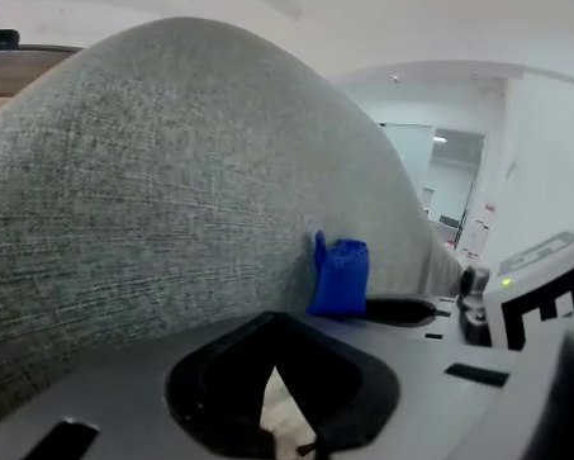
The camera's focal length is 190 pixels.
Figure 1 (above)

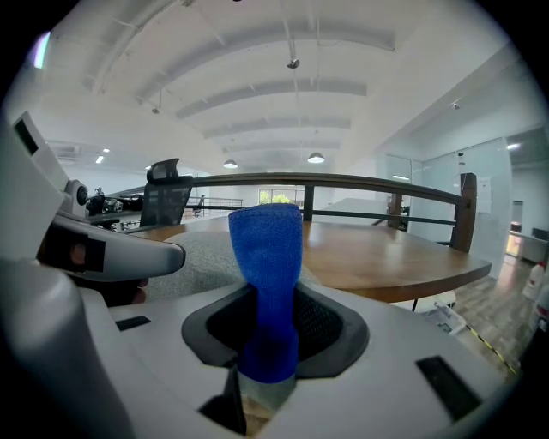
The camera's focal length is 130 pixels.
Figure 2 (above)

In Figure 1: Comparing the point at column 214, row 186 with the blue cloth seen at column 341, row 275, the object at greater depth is the blue cloth seen at column 341, row 275.
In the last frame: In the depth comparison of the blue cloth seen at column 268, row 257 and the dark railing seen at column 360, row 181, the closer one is the blue cloth.
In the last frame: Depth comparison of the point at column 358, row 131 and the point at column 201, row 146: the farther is the point at column 201, row 146.
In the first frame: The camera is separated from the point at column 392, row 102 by 303.9 cm.
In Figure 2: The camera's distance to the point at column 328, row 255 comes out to 24.5 cm.
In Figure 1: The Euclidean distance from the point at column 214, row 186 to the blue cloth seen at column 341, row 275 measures 10.6 cm.
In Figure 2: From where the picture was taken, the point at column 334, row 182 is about 71.6 cm away.
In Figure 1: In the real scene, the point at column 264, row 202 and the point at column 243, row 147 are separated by 3.1 cm, point to point.
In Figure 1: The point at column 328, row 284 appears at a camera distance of 14.1 cm.
